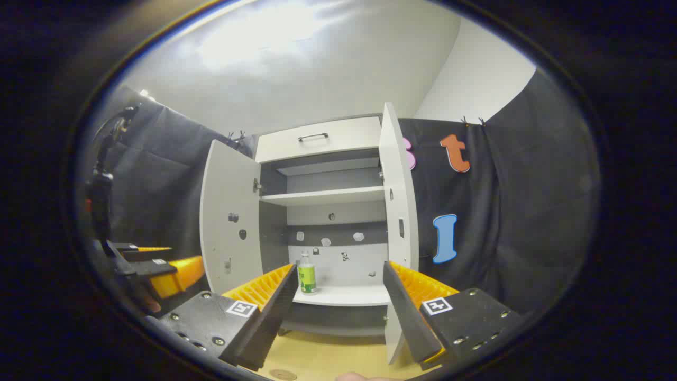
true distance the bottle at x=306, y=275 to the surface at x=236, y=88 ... 233.2cm
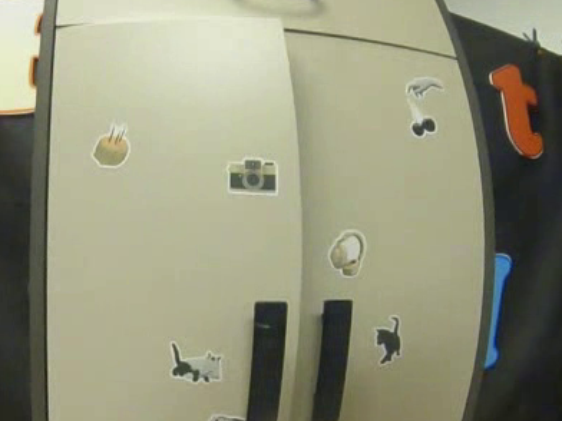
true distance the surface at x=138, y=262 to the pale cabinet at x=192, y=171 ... 10.8cm
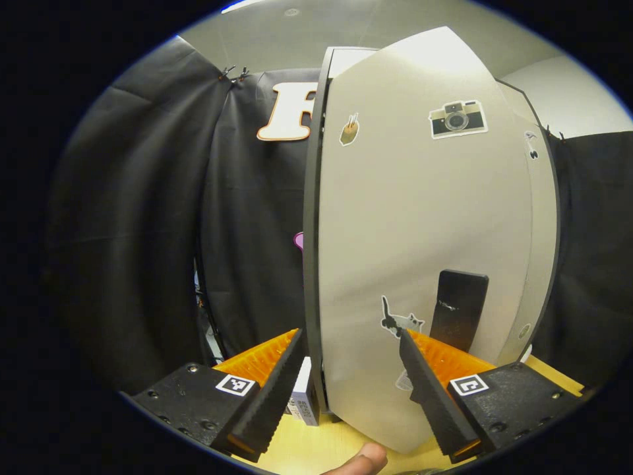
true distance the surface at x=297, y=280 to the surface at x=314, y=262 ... 41.6cm
